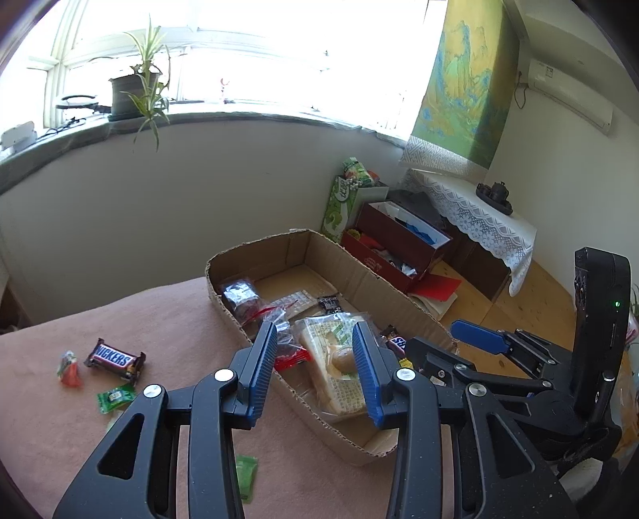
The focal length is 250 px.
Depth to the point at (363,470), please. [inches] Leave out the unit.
6.4

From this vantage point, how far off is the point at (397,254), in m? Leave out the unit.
0.787

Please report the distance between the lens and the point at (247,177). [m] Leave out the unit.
0.654

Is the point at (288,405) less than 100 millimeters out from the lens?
no

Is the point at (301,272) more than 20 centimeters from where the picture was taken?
yes

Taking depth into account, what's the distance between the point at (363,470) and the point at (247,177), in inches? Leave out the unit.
27.6

